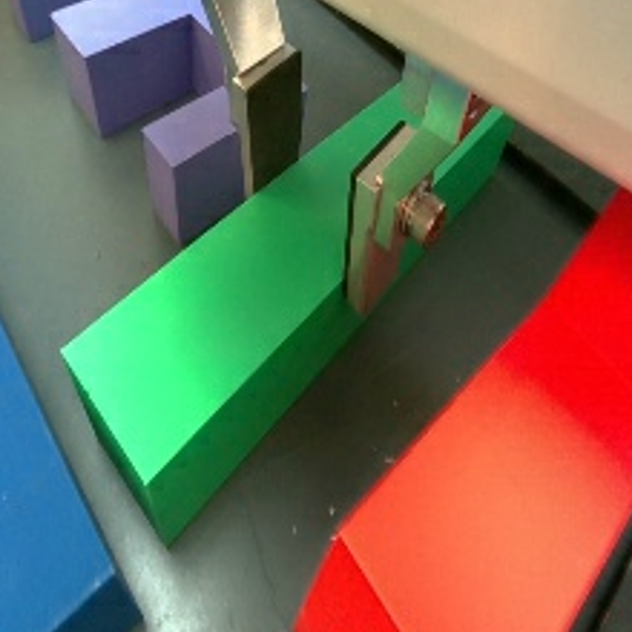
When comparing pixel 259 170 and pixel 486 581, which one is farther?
pixel 259 170

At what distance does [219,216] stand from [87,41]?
7.7 cm

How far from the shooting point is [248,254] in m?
0.147

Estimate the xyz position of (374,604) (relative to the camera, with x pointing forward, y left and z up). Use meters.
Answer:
(0.069, -0.009, -0.034)

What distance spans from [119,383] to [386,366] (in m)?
0.094

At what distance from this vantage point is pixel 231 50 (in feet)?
0.447

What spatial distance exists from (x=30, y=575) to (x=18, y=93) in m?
0.190

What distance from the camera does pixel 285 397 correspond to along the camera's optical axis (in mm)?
146

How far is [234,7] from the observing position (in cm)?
13.3

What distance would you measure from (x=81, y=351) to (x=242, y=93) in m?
0.075

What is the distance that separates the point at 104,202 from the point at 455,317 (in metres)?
0.149

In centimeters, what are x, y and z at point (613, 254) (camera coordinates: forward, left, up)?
(8.7, -5.6, 0.9)

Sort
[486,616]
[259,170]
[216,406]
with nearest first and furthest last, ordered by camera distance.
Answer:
[486,616]
[216,406]
[259,170]

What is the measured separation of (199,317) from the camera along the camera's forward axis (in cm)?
12.9

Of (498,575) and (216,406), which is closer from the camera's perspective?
(498,575)

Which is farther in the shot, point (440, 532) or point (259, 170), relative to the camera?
point (259, 170)

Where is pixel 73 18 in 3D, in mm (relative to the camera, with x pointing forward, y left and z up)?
(189, 105, 96)

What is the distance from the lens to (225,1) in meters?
0.131

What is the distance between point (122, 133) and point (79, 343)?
0.358 ft

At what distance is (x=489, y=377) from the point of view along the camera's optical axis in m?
0.089

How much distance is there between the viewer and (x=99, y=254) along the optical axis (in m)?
0.171

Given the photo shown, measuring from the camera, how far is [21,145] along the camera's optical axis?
7.56 inches

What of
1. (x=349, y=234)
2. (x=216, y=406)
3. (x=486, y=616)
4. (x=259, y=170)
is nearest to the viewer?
(x=486, y=616)
